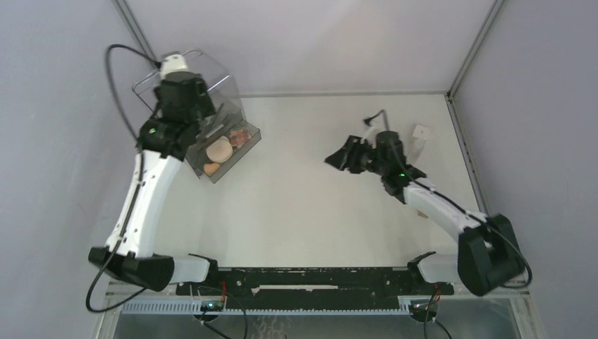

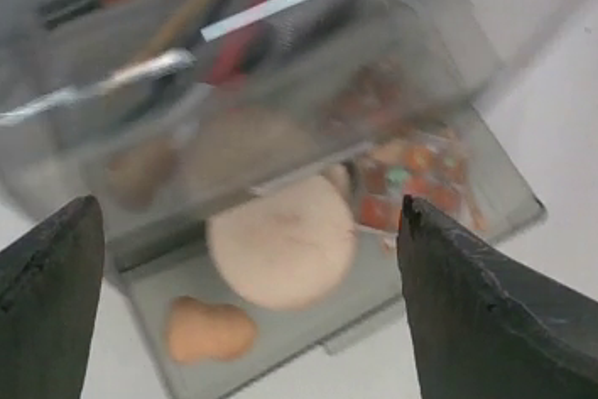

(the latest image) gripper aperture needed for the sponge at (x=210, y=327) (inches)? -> 1.3 inches
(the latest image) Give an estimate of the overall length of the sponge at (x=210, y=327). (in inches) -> 2.1 inches
